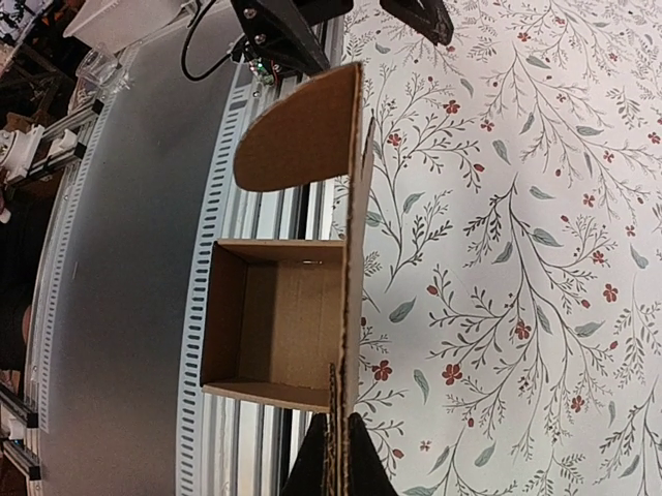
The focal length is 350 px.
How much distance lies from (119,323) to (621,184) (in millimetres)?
633

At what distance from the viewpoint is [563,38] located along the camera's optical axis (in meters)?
0.338

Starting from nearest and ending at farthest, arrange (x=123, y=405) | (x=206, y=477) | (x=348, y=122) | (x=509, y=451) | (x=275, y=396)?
(x=348, y=122)
(x=275, y=396)
(x=509, y=451)
(x=206, y=477)
(x=123, y=405)

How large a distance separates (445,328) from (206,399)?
26.3 centimetres

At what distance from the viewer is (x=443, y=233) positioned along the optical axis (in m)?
0.323

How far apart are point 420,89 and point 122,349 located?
1.662 ft

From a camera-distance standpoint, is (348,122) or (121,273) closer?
(348,122)

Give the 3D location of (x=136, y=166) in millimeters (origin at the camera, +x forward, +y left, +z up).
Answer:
(504, 320, 129)

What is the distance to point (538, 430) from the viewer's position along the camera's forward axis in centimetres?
24.3

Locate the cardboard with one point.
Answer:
[351, 227]

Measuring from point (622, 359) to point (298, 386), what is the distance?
29.0 centimetres

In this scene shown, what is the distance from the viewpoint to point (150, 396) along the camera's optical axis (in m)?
0.372

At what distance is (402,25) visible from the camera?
419 mm

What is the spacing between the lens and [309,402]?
0.706 feet

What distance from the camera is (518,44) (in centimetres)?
35.6

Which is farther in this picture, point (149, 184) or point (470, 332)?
point (149, 184)

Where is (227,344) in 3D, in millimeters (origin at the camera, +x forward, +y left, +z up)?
(257, 82, -76)

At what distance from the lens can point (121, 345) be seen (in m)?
0.410
